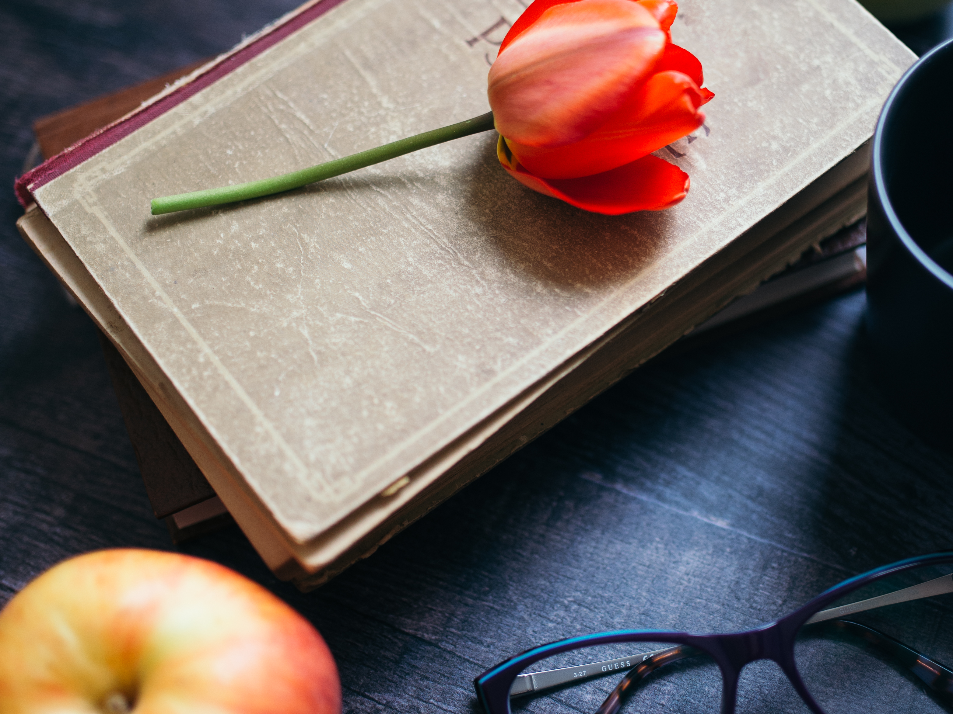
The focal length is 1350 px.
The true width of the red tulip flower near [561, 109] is 2 inches.
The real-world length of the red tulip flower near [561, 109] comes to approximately 5 inches.
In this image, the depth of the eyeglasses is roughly 14 inches.
